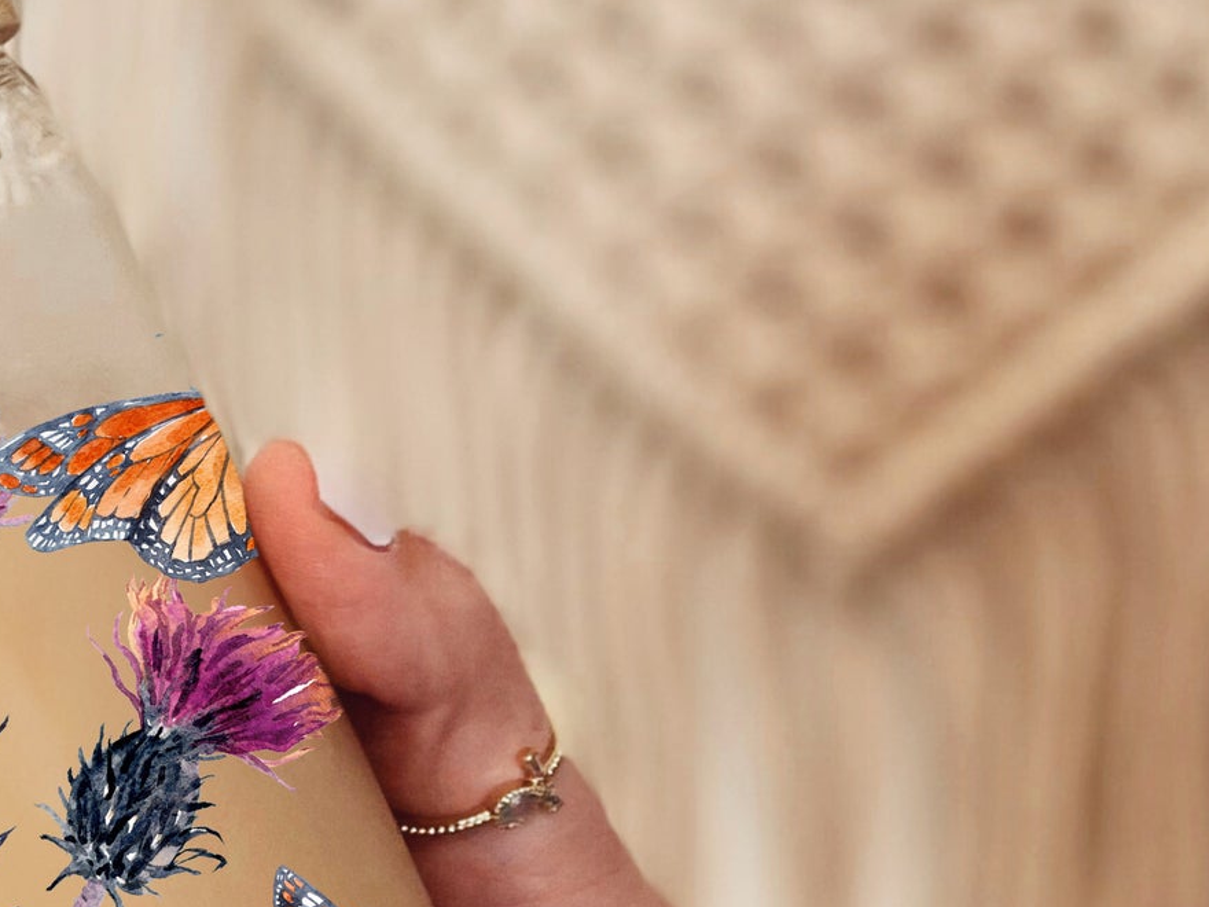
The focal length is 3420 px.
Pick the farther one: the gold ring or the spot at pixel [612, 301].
In terms of distance to the camera, between the gold ring and the spot at pixel [612, 301] the larger belongs to the spot at pixel [612, 301].

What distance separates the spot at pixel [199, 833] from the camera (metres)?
Judging by eye, the spot at pixel [199, 833] is 0.276 m from the camera.

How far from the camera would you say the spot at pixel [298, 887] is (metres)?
The camera's distance to the spot at pixel [298, 887] comes out to 0.278 m.

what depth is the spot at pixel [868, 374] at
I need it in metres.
The camera depth at the spot at pixel [868, 374] is 0.459 m.

